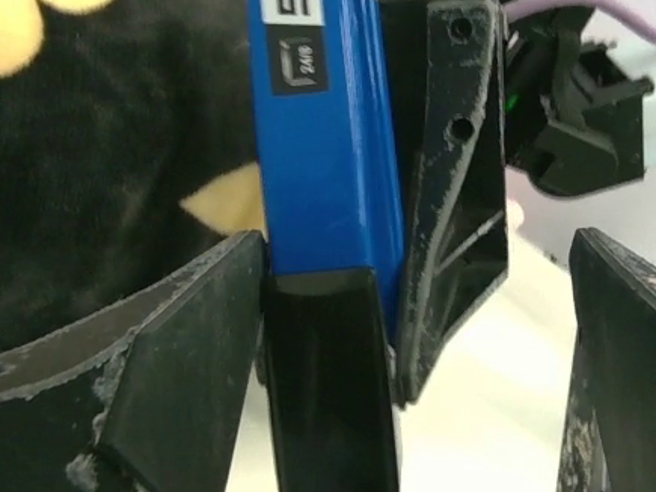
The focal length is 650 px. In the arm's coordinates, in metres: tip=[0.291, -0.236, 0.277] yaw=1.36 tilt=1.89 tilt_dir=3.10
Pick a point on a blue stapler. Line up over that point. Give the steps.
Blue stapler: pixel (320, 95)
Going straight down, the gripper lands at: (392, 280)
Offset right in the picture ≈ -0.033 m
Offset up in the picture ≈ 0.012 m
Picture right, in the arm's axes = (cos(yaw), sin(yaw)) = (cos(1.36), sin(1.36)) = (0.209, 0.978)
Picture up, in the arm's axes = (-sin(yaw), cos(yaw)) = (-0.978, 0.209)
Move = offset right × picture right + offset up × picture up = -0.033 × (0.209, 0.978) + 0.012 × (-0.978, 0.209) = (-0.019, -0.030) m
Target = tip + move = (0.291, -0.236) + (-0.019, -0.030) = (0.272, -0.266) m
Length of the move = √((-0.019)² + (-0.030)²) = 0.036 m
Already lined up (within 0.02 m)? 0.036 ≥ 0.02, so no
